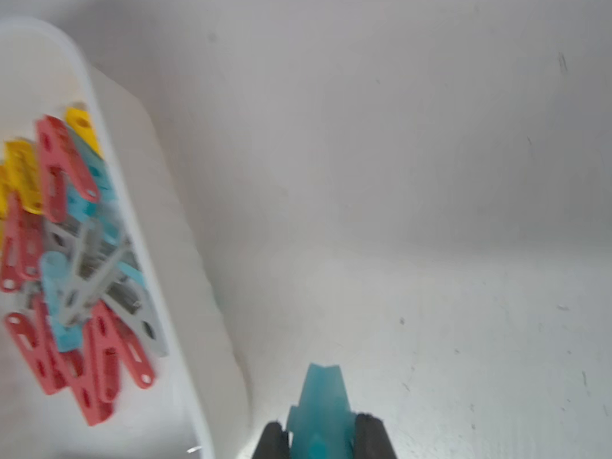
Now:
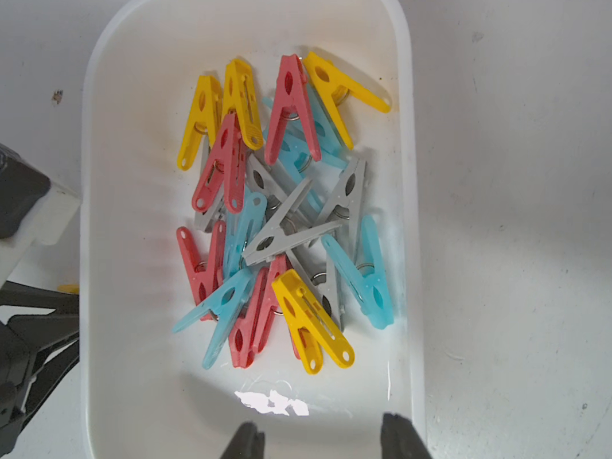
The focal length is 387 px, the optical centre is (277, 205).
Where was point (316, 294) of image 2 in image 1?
[133, 323]
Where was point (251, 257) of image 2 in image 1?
[63, 316]
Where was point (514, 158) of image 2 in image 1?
[261, 128]
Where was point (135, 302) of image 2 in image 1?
out of view
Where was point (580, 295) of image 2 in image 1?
[352, 222]
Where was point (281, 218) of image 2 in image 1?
[78, 267]
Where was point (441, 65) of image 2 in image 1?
[179, 75]
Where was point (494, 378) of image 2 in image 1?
[312, 328]
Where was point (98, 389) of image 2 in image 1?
out of view
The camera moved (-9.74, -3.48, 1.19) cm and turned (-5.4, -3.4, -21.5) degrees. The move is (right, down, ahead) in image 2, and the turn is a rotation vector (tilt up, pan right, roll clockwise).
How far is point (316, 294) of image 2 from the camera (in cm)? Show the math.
Match in image 1: (133, 323)
Lens distortion: small, but non-square pixels can throw off triangulation
Depth ≈ 20.6 cm
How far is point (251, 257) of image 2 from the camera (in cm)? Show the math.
Match in image 1: (63, 316)
Lens distortion: small, but non-square pixels can throw off triangulation
Depth ≈ 20.7 cm
